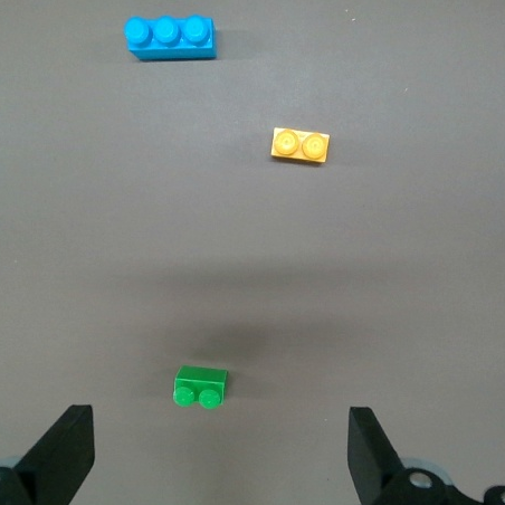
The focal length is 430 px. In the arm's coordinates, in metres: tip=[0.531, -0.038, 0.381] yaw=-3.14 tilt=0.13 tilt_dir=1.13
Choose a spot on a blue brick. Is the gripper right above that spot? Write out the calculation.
Blue brick: pixel (170, 37)
Going straight down, the gripper lands at: (259, 239)
Gap right in the image ≈ -0.090 m
Gap up in the image ≈ 0.229 m
Image right, in the arm's axes = (cos(yaw), sin(yaw)) = (cos(-3.14), sin(-3.14)) = (-1.000, -0.002)
Image up, in the arm's axes = (-sin(yaw), cos(yaw)) = (0.002, -1.000)
Move = gap right * image right + gap up * image up = -0.090 * (-1.000, -0.002) + 0.229 * (0.002, -1.000) = (0.090, -0.229) m
Goal = tip + move = (0.531, -0.038) + (0.090, -0.229) = (0.621, -0.267) m
Distance to move = sqrt(0.090^2 + (-0.229)^2) = 0.246 m
Lined up (within 0.02 m)? 0.246 >= 0.02, so no
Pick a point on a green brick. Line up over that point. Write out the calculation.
Green brick: pixel (200, 386)
Going straight down, the gripper lands at: (259, 239)
Gap right in the image ≈ -0.075 m
Gap up in the image ≈ -0.180 m
Image right, in the arm's axes = (cos(yaw), sin(yaw)) = (cos(-3.14), sin(-3.14)) = (-1.000, -0.002)
Image up, in the arm's axes = (-sin(yaw), cos(yaw)) = (0.002, -1.000)
Move = gap right * image right + gap up * image up = -0.075 * (-1.000, -0.002) + (-0.180) * (0.002, -1.000) = (0.075, 0.180) m
Goal = tip + move = (0.531, -0.038) + (0.075, 0.180) = (0.606, 0.142) m
Distance to move = sqrt(0.075^2 + 0.180^2) = 0.195 m
Lined up before the move (within 0.02 m)? 0.195 >= 0.02, so no
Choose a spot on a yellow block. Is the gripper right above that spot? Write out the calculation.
Yellow block: pixel (299, 146)
Going straight down, the gripper lands at: (259, 239)
Gap right in the image ≈ 0.049 m
Gap up in the image ≈ 0.111 m
Image right, in the arm's axes = (cos(yaw), sin(yaw)) = (cos(-3.14), sin(-3.14)) = (-1.000, -0.002)
Image up, in the arm's axes = (-sin(yaw), cos(yaw)) = (0.002, -1.000)
Move = gap right * image right + gap up * image up = 0.049 * (-1.000, -0.002) + 0.111 * (0.002, -1.000) = (-0.049, -0.111) m
Goal = tip + move = (0.531, -0.038) + (-0.049, -0.111) = (0.482, -0.149) m
Distance to move = sqrt((-0.049)^2 + (-0.111)^2) = 0.121 m
Lined up (within 0.02 m)? 0.121 >= 0.02, so no
